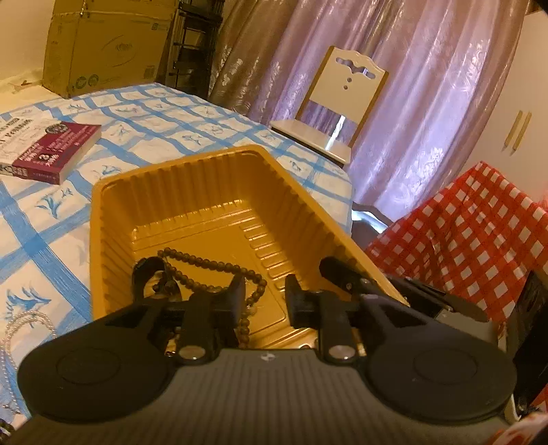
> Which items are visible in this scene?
Yellow container, bead strands, maroon book-like item, chair, curtain, patterned cloths
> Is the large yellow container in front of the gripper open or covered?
Open
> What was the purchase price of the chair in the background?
The price of the chair cannot be determined from this photo.
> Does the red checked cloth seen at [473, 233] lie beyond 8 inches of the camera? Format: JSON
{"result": true}
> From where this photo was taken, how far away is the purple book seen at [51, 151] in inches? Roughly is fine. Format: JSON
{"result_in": 11}
